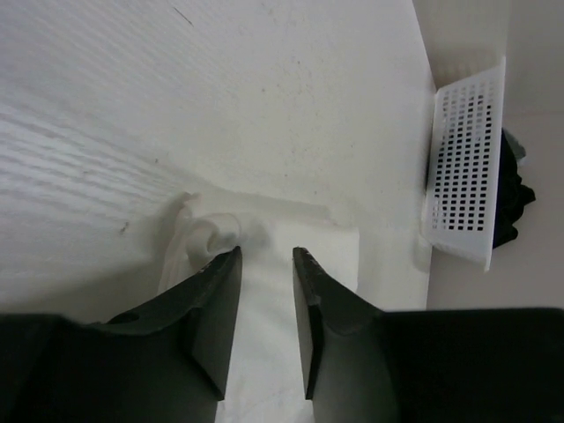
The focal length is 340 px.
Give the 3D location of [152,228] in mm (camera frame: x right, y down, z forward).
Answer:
(-47, 5, 131)

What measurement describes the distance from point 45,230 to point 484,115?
0.623m

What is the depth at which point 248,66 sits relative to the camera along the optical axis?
0.172 m

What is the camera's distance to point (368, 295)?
0.363 m

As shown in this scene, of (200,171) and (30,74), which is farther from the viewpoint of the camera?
(200,171)

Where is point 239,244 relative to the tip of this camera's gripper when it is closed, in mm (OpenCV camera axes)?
(-13, -3, 22)

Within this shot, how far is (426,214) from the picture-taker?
580 mm

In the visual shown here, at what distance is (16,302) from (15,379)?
8.2cm

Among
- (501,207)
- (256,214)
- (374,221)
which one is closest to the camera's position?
(256,214)

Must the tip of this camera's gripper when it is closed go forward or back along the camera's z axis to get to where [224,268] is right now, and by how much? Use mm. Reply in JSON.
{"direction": "back", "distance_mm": 35}

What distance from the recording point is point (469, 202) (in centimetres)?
53.3

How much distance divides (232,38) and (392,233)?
333 mm

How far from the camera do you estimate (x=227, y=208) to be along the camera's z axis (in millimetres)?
164

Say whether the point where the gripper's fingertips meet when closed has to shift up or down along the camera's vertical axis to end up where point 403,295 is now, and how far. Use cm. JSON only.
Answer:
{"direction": "down", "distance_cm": 10.1}

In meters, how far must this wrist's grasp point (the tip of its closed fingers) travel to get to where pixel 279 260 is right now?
0.056

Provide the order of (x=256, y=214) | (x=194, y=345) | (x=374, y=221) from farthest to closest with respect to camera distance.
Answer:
(x=374, y=221) > (x=256, y=214) > (x=194, y=345)

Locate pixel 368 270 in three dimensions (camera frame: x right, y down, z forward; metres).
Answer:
(0.097, 0.057, 0.358)

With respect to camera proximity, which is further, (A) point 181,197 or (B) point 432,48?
(B) point 432,48

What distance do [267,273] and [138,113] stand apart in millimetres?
109

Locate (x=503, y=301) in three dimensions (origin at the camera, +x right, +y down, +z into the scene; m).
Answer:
(0.457, 0.171, 0.681)

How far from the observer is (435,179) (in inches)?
22.87

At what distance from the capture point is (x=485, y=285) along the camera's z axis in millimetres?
702

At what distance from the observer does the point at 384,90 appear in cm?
36.5

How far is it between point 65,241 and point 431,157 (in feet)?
1.993

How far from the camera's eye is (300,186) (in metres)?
0.225

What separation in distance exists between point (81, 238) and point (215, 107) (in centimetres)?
8.0
